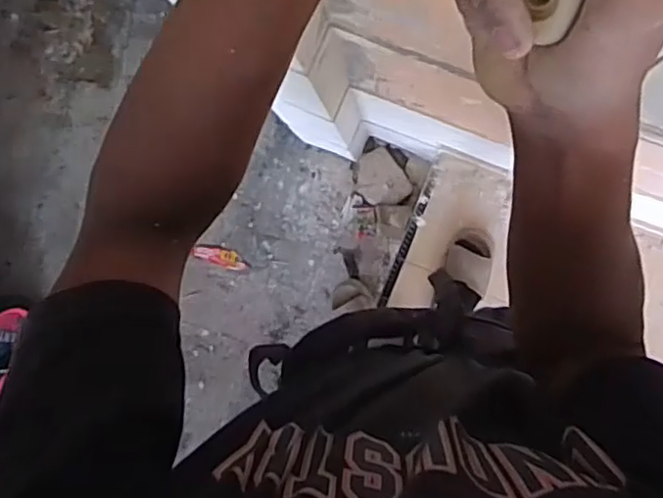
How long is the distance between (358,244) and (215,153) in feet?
5.028

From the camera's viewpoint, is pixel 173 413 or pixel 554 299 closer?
pixel 173 413

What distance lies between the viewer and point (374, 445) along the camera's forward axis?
335mm

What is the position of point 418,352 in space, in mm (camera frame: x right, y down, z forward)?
(72, 86, 546)

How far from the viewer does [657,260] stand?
1507 mm

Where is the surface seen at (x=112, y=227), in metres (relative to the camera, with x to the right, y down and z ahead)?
(-0.114, -0.011, 0.341)

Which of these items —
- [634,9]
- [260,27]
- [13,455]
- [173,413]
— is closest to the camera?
[634,9]

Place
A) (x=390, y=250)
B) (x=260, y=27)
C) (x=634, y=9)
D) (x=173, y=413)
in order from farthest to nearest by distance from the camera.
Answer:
1. (x=390, y=250)
2. (x=173, y=413)
3. (x=260, y=27)
4. (x=634, y=9)

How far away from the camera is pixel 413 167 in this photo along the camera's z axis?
5.837 feet

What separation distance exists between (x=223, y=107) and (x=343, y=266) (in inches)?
62.04

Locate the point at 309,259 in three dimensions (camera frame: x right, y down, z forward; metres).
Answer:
(-0.062, 0.030, 1.884)

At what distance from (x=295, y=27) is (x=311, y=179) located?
1590 mm

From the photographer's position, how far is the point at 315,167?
6.054ft

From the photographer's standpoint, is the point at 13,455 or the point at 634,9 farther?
the point at 13,455

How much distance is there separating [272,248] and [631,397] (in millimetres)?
1570

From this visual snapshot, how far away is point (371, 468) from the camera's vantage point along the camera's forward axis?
0.310 meters

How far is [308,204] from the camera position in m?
1.864

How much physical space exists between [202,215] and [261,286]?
1.566m

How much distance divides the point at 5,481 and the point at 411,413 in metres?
0.215

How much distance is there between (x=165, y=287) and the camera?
359mm

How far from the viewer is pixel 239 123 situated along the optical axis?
307 millimetres

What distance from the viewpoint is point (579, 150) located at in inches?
10.58

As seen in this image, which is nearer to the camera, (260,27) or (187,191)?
(260,27)
